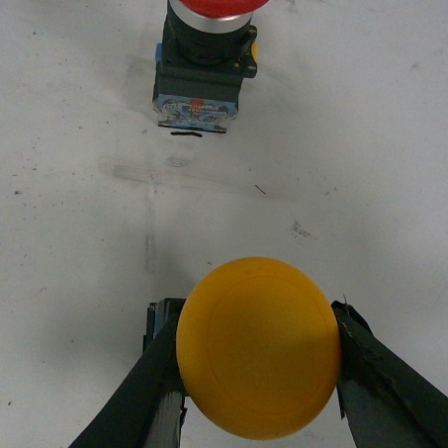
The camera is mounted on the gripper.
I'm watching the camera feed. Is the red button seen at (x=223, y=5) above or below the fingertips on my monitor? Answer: Above.
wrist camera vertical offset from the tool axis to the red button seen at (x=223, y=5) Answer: 6.9cm up.
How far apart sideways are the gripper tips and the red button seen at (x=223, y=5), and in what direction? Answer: 0.3cm to the left.
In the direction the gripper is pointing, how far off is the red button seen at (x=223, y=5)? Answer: Roughly 6.1cm.
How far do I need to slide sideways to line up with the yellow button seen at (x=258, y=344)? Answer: 0.3cm to the right.
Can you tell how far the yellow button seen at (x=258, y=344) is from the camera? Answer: Roughly 8.3cm.
